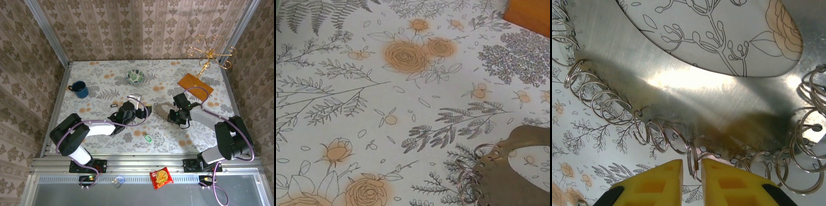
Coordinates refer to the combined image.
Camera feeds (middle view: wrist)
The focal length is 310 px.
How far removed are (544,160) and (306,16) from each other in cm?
25.7

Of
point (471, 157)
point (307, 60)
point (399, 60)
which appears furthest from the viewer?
point (399, 60)

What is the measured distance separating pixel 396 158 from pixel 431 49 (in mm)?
132

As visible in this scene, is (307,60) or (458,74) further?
(458,74)

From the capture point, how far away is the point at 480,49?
0.329 meters

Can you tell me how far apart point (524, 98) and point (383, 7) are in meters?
0.180

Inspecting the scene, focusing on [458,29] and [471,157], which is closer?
[471,157]

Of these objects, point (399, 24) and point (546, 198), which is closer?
point (546, 198)

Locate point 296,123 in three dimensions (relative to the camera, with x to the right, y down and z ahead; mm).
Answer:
(-83, 15, 232)

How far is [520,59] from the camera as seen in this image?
331mm

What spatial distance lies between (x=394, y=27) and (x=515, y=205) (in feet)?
0.689

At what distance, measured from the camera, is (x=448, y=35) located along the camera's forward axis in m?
0.334

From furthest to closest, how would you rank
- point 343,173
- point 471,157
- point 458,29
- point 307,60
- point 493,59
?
point 458,29
point 493,59
point 307,60
point 471,157
point 343,173

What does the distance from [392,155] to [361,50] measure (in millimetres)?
113

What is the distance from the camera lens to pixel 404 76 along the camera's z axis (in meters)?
0.282

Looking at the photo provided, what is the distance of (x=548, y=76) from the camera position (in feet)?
1.055

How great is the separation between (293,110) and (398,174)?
92 millimetres

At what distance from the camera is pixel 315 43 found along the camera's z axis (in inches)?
11.39

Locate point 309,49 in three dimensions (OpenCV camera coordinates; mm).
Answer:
(-89, -47, 283)

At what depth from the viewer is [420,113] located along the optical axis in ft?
0.843

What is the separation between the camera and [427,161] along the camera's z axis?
228 mm

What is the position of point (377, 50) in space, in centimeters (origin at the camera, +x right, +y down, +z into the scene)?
(-3.2, -4.9, 29.7)

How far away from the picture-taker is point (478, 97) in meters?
0.281
